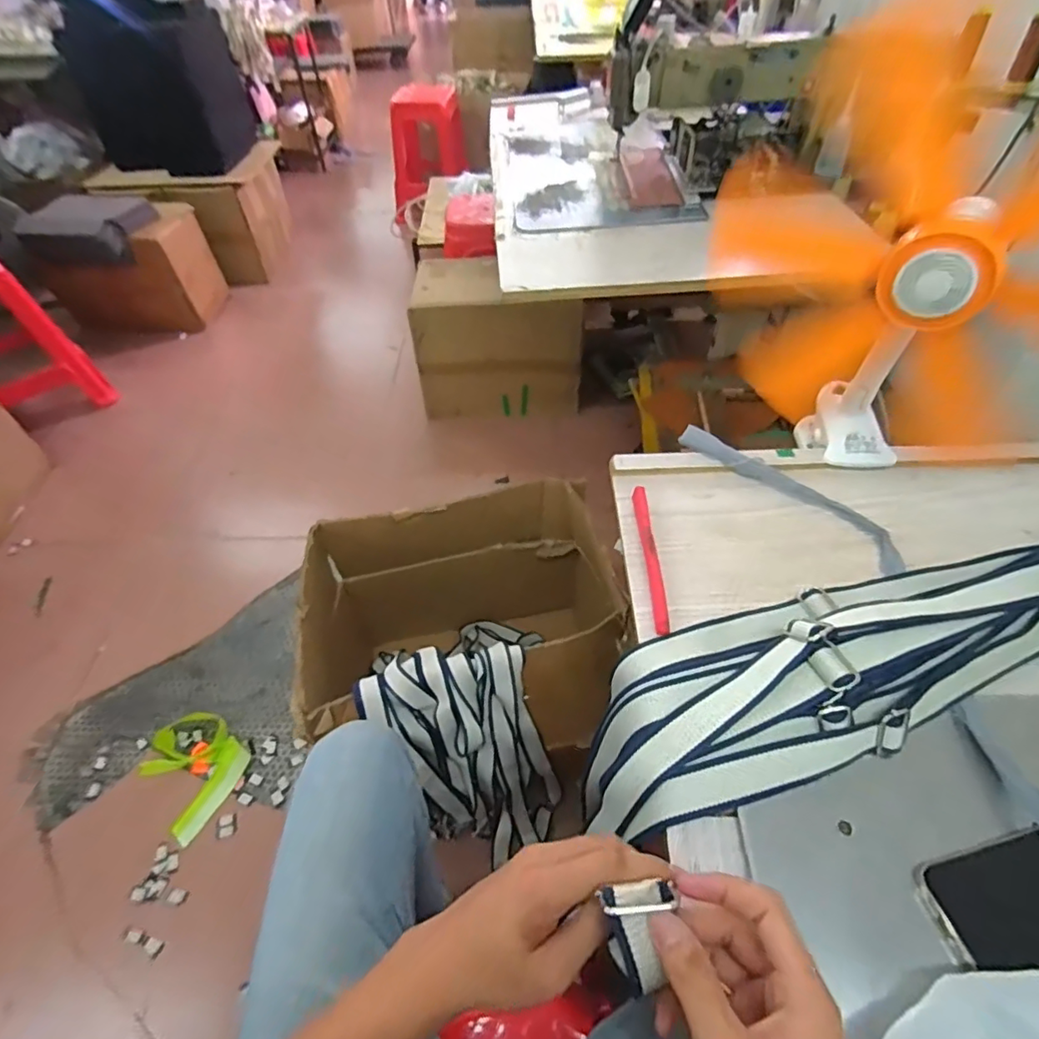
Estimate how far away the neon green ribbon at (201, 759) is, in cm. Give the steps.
Edge pixels: (248, 747), (171, 838)
Actual size ≈ 25.6 cm
Size in the image = √((248 - 171)² + (838 - 747)²) = 119 px
Focal length ≈ 550 px
Depth = focal length × actual size / size in the image = 550 × 25.6 / 119 = 118.3 cm
